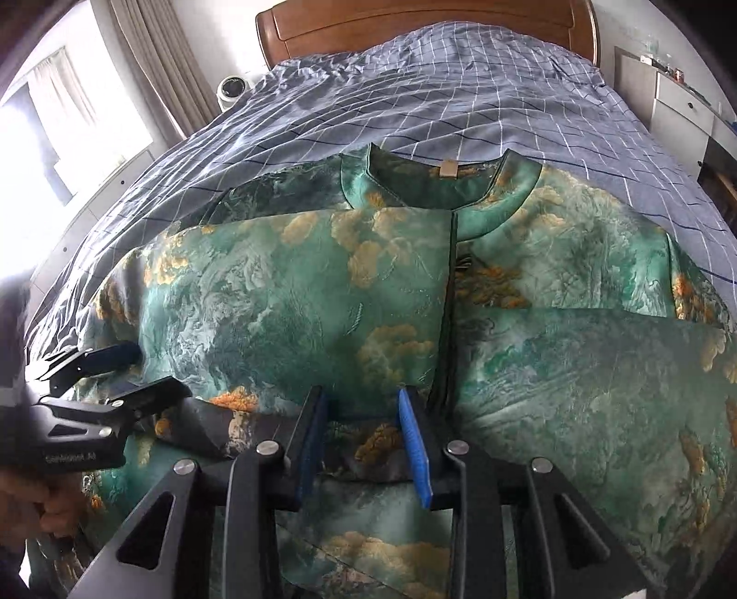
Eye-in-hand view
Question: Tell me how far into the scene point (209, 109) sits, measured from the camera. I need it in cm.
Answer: 149.5

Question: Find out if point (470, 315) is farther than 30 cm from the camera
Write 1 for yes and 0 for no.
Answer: 0

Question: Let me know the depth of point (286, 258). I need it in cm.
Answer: 14.2

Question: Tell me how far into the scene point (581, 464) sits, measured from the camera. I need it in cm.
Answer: 7.5

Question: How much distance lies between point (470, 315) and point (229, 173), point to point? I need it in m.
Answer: 0.349

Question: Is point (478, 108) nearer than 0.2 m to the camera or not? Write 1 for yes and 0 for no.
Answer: 0

